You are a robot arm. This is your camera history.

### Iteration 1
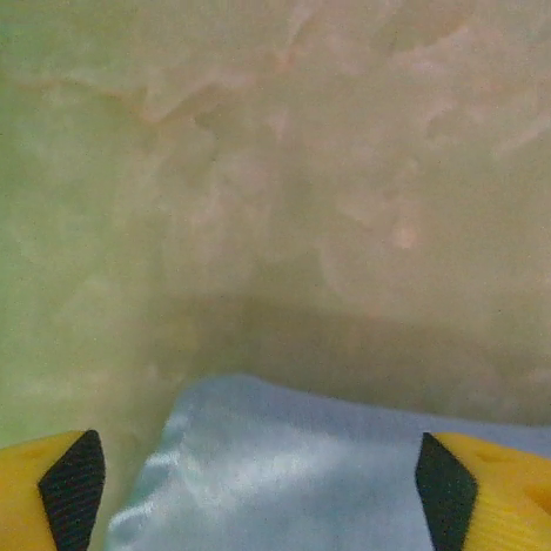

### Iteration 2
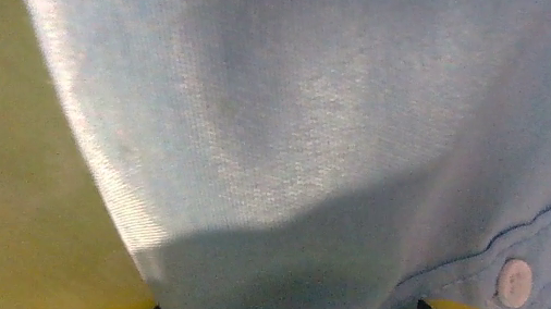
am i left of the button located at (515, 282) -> Yep
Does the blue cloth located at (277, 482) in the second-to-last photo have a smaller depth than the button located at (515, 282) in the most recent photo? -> Nope
